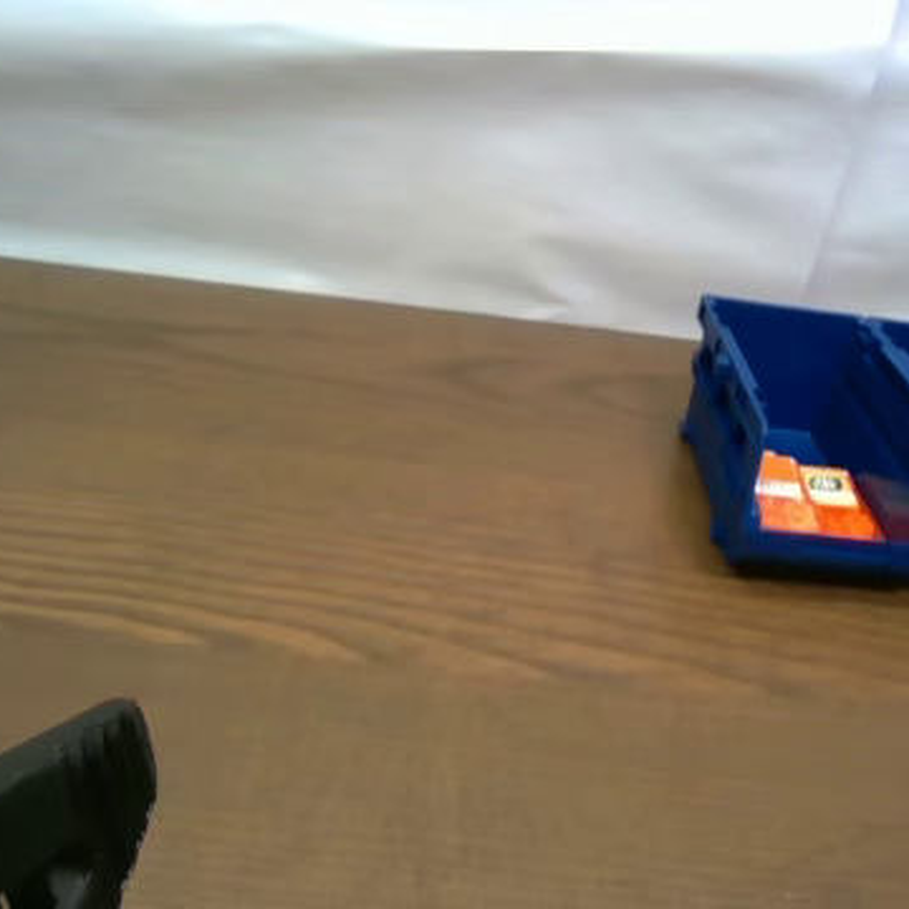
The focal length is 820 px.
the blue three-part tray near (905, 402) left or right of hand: right
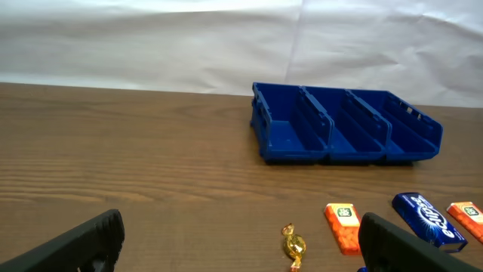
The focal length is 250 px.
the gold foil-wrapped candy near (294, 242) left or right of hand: right
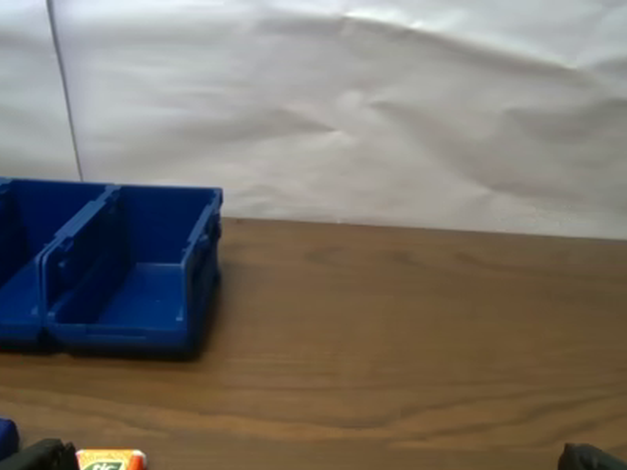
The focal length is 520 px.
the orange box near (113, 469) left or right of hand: left
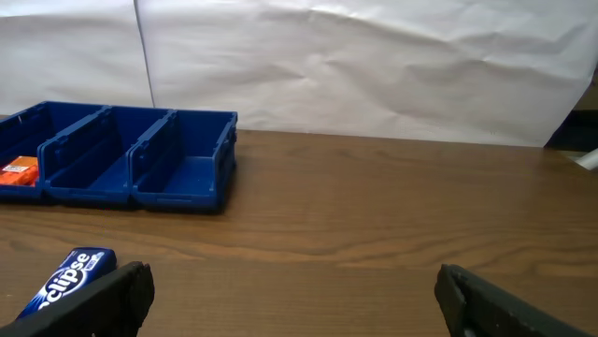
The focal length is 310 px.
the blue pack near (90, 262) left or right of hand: left
